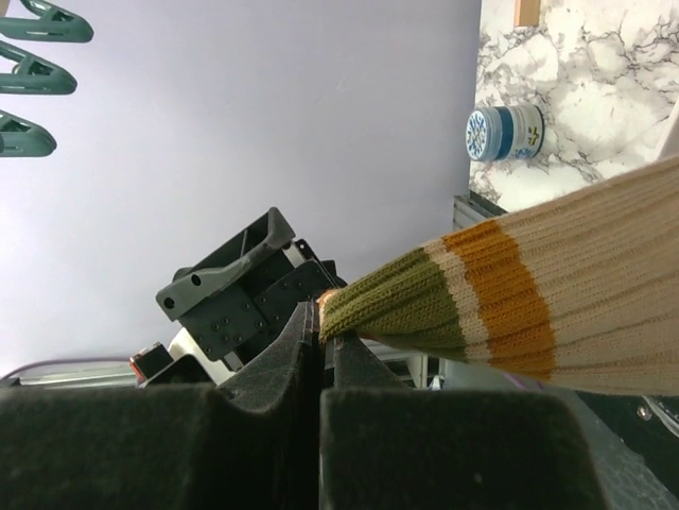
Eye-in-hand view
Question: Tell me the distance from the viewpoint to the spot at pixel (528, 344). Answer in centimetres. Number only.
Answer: 12.3

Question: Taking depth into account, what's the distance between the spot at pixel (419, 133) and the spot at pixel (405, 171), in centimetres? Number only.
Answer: 6.9

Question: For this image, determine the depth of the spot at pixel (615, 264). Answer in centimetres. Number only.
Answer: 12.2

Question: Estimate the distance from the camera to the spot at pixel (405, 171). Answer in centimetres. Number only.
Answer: 74.5

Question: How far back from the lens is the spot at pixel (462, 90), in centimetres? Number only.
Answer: 70.0

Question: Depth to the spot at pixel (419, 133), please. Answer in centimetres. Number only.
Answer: 72.1

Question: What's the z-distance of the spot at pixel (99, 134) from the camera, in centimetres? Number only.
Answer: 65.7

